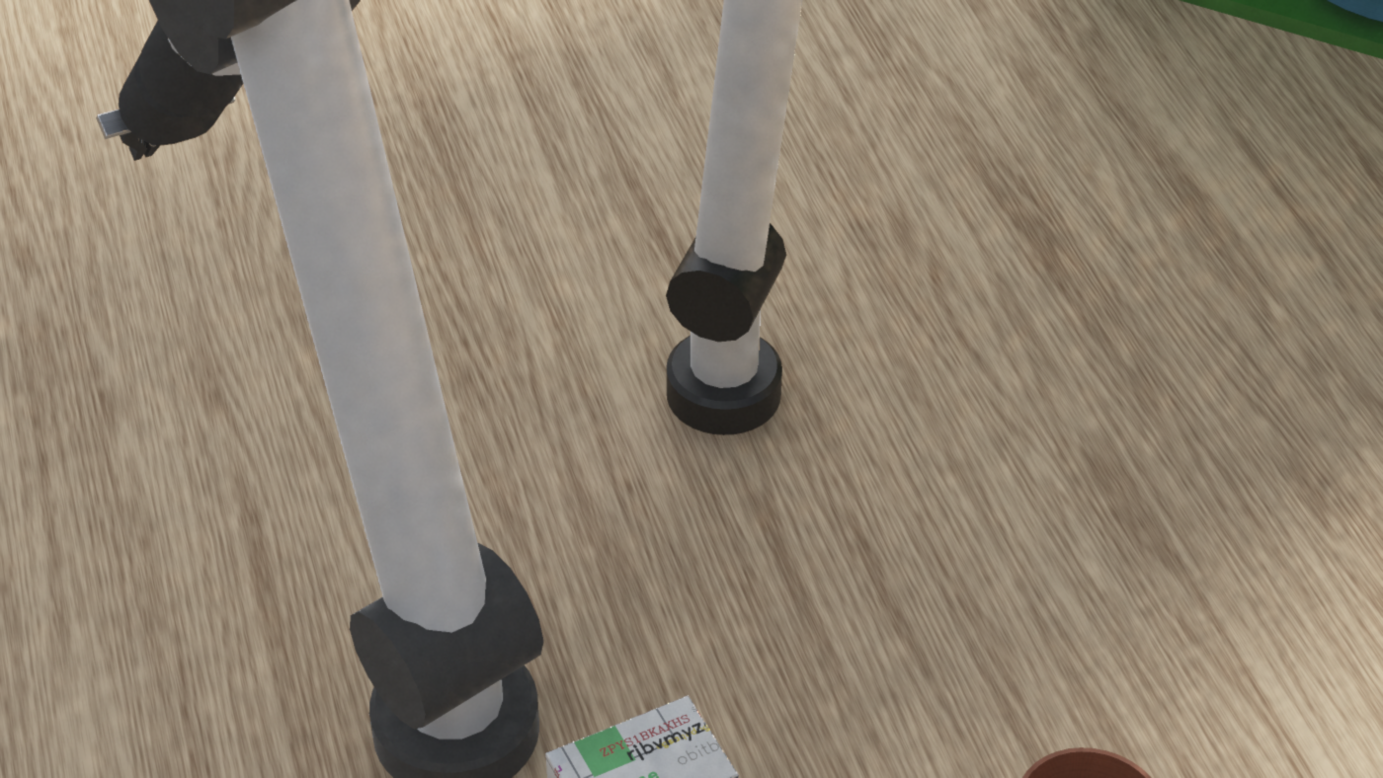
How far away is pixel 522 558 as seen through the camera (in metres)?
1.624

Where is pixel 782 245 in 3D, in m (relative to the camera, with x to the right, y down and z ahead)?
(0.065, -0.102, 1.656)

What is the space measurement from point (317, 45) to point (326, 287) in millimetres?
144

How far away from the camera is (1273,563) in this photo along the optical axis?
162.7 centimetres

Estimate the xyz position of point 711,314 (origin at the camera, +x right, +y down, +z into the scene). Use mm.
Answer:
(14, -52, 1630)

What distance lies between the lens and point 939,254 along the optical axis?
1.851 m

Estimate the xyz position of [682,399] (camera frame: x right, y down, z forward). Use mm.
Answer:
(-7, 8, 1696)

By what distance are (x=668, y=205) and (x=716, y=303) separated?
285 mm

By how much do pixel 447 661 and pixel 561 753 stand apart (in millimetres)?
129

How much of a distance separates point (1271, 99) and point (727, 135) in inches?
26.27

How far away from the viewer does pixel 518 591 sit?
1.430m

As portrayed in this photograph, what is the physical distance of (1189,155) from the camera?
194.0 cm

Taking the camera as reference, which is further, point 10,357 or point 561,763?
point 10,357

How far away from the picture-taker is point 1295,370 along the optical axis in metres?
1.761

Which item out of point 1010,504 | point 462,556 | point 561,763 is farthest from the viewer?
point 1010,504

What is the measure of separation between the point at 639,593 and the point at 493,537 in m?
0.115

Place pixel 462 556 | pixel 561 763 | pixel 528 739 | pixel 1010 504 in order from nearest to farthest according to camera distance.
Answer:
pixel 561 763 < pixel 462 556 < pixel 528 739 < pixel 1010 504

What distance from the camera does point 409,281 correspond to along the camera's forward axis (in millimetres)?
1290

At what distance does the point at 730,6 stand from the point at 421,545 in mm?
389

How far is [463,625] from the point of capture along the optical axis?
1.410 meters

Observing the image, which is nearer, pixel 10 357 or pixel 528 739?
pixel 528 739

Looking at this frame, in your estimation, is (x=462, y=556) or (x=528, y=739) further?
(x=528, y=739)

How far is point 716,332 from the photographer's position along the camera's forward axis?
1.641 meters
